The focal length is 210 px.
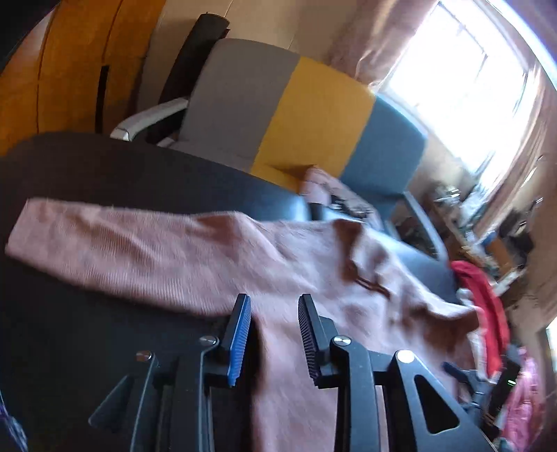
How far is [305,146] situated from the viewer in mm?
887

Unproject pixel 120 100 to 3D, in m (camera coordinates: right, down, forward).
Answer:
(-0.758, -0.691, 0.662)

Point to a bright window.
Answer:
(453, 70)

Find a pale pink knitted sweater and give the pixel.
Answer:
[174,257]

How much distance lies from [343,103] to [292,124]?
9.76 inches

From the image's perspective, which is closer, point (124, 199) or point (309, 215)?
point (124, 199)

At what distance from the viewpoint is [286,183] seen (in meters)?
0.890

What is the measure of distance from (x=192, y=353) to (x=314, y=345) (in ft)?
0.163

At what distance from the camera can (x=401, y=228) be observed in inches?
60.80

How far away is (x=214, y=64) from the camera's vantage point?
594mm

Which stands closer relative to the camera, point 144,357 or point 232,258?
point 144,357

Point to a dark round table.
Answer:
(70, 348)

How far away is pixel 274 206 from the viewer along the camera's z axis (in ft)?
1.380

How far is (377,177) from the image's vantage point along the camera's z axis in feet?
3.184

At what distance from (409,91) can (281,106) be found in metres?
0.852

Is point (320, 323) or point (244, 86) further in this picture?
point (244, 86)

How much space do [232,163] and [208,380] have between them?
875mm

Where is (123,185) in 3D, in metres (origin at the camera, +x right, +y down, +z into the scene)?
(-0.276, -0.101, 0.308)

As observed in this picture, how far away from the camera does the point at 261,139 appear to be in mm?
859

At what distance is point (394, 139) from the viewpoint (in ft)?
2.788
